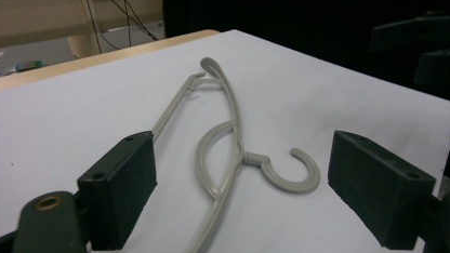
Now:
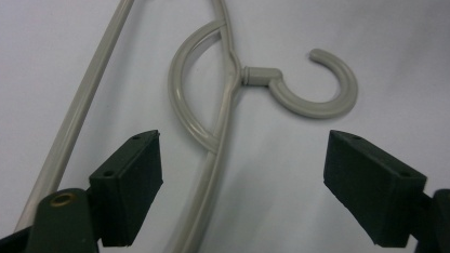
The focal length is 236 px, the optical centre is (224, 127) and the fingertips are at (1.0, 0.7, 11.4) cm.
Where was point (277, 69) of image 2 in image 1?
[267, 157]
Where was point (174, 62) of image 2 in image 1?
[201, 141]
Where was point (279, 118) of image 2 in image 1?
[265, 189]
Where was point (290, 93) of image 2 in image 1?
[274, 173]
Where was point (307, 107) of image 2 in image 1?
[285, 184]
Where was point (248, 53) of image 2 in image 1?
[249, 144]
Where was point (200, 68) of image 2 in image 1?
[217, 148]
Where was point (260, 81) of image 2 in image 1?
[255, 162]
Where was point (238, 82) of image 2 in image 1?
[240, 160]
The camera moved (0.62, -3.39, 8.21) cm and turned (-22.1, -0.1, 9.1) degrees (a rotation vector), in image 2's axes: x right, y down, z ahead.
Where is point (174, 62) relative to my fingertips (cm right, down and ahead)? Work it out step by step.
In image 1: (201, 141)
Lens distortion: small
Without the rotation = (201, 141) rotated by (22.1, 0.1, -9.1) degrees = (195, 51)
Disparity in x = 195 - 174 = 21 px
Pixels from centre = 195 - 224 = -29 px
Depth = (focal length * move right - pixels from centre * move ahead) / disparity = (236 * 0.62 - (-29) * 8.21) / 21 = (146.32 - (-238.09)) / 21 = 384.41 / 21 = 18.3 cm
Right of the camera = (x - centre x) * depth / focal length = (174 - 224) * 18.3 / 236 = -3.9 cm
Down from the camera = (y - centre y) * depth / focal length = (62 - 127) * 18.3 / 236 = -5.0 cm
Offset = (right, down, depth) - fingertips = (-3.9, -5.0, 18.3) - (1.0, 0.7, 11.4) = (-4.9, -5.7, 6.9) cm
Between the fingers? no
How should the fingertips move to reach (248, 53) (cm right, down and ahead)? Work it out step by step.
In image 1: (249, 144)
Lens distortion: small
Without the rotation = (249, 144) rotated by (22.1, 0.1, -9.1) degrees = (246, 46)
Disparity in y = 46 - 53 = -7 px, too small to triangulate
Depth by eye: about 19.6 cm
Right of the camera = (x - centre x) * depth / focal length = (248 - 224) * 19.6 / 236 = 2.0 cm
Down from the camera = (y - centre y) * depth / focal length = (53 - 127) * 19.6 / 236 = -6.1 cm
Offset = (right, down, depth) - fingertips = (2.0, -6.1, 19.6) - (1.0, 0.7, 11.4) = (1.0, -6.8, 8.2) cm
Between the fingers? no
